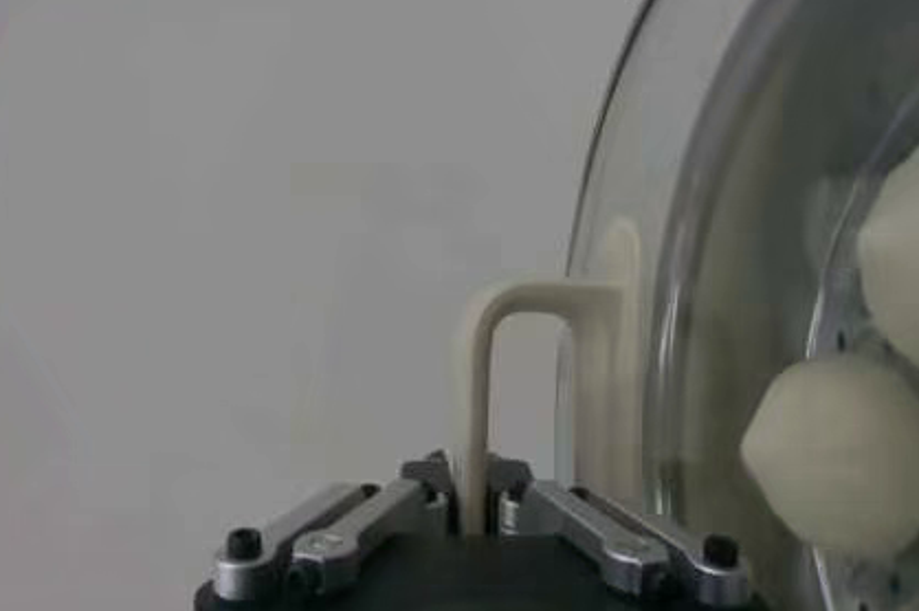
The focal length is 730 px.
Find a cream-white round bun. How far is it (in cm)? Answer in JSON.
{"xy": [838, 449], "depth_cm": 23.2}
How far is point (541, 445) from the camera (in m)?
0.512
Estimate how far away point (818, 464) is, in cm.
23.5
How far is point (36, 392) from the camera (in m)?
0.498
